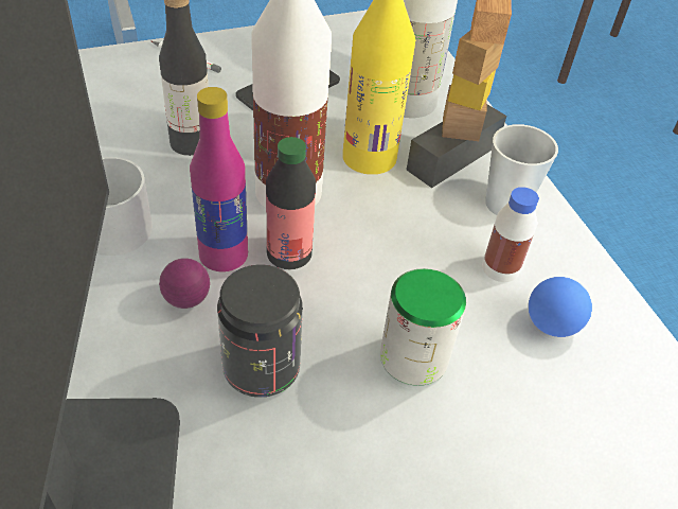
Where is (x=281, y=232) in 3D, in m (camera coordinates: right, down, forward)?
(-0.066, -0.025, 0.846)

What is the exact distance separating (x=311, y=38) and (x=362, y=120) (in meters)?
0.189

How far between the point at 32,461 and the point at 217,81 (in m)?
0.748

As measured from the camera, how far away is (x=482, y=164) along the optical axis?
1045 mm

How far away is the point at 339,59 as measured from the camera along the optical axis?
3.944 ft

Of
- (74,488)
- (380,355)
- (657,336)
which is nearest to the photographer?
(74,488)

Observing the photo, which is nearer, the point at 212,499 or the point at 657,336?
the point at 212,499

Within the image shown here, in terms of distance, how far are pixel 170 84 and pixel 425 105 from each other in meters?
0.376

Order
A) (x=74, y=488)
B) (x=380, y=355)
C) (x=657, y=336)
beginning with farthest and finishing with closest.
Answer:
(x=657, y=336) > (x=380, y=355) > (x=74, y=488)

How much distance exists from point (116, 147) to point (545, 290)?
60.1 centimetres

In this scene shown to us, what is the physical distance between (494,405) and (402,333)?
0.135 metres

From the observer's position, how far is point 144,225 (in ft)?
2.919

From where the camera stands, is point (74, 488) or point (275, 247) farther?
point (275, 247)

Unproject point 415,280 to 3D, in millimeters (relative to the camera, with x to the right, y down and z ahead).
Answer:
(76, 26, 746)

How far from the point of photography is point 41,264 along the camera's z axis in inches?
21.61

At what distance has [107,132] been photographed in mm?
1045

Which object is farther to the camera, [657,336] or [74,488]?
[657,336]

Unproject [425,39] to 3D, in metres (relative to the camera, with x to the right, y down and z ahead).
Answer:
(0.116, -0.290, 1.012)

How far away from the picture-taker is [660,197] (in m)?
2.065

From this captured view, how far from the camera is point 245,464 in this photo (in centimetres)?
71.7

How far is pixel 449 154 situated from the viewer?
3.227ft

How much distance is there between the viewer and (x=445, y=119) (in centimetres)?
97.7

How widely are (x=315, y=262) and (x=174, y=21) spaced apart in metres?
0.336
